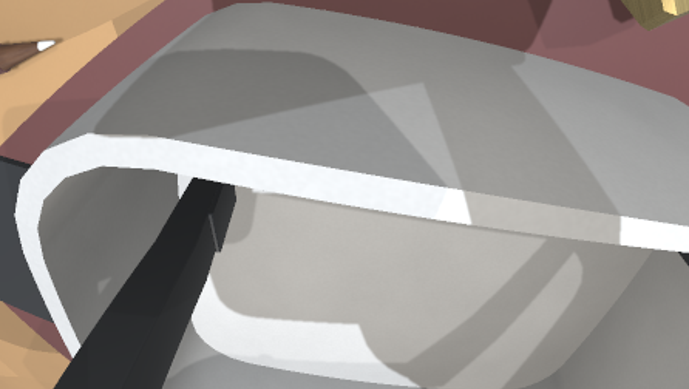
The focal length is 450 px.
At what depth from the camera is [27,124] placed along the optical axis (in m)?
0.10

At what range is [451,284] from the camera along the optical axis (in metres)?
0.12

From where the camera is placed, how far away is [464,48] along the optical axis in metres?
0.08

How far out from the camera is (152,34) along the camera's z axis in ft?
0.29

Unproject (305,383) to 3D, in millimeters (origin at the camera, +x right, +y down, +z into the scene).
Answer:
(-14, 71, 157)

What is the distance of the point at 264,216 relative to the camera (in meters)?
0.11

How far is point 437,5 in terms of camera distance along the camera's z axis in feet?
0.27

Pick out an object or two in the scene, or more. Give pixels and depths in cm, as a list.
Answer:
- bin (407, 309): 13.3 cm

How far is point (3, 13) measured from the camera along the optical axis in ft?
0.28

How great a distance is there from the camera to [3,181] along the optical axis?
11.6cm
